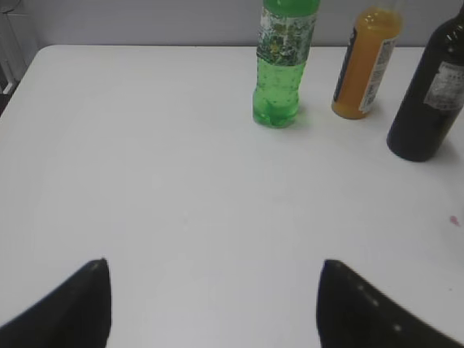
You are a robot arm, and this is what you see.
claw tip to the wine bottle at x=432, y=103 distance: 367 millimetres.
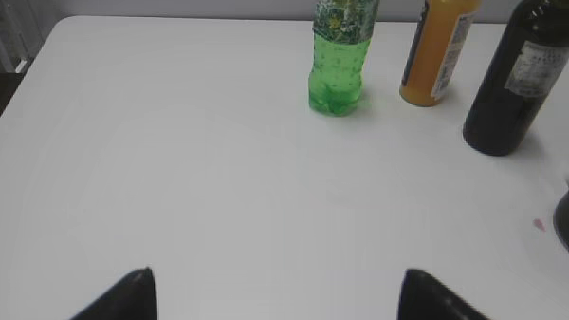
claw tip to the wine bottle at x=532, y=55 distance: 356 millimetres.
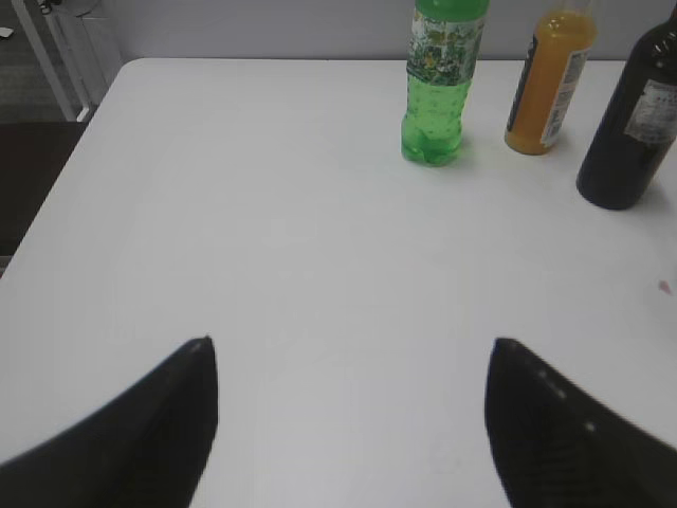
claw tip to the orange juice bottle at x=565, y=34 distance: 398 millimetres.
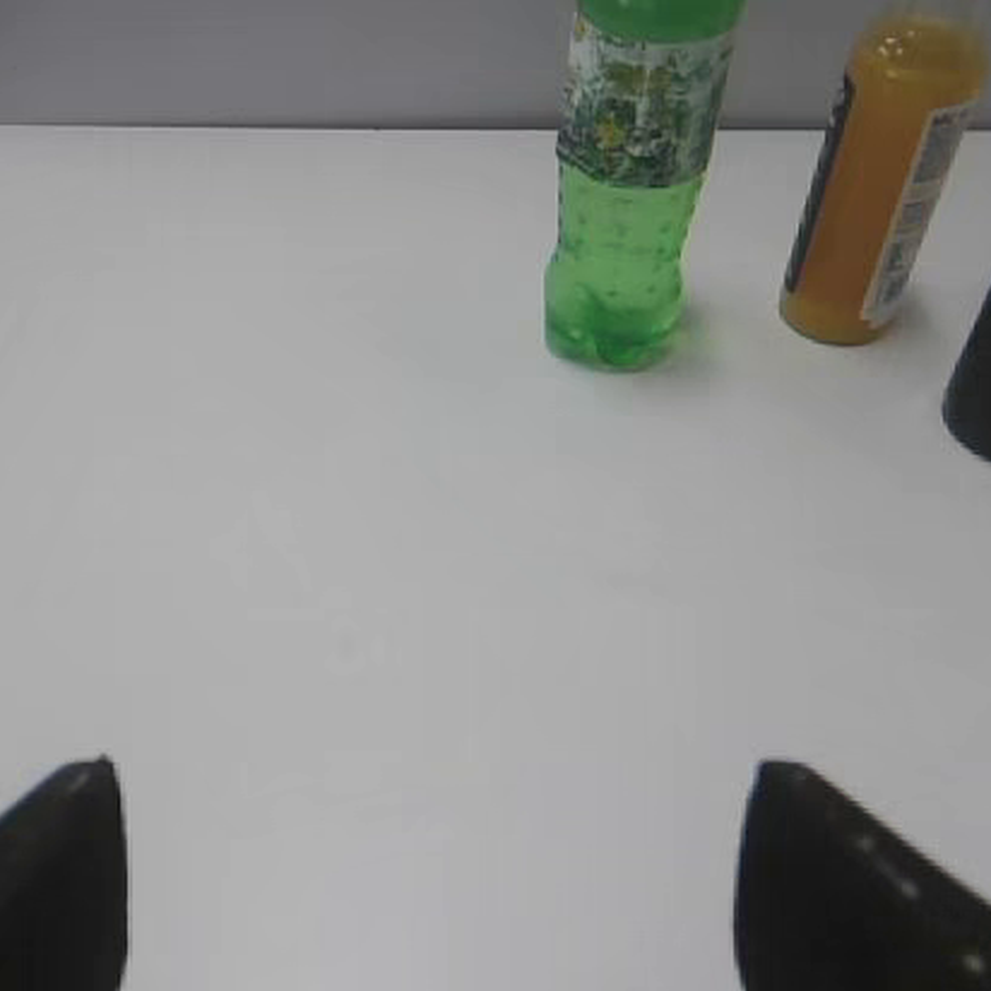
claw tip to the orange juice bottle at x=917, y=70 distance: 398 millimetres.
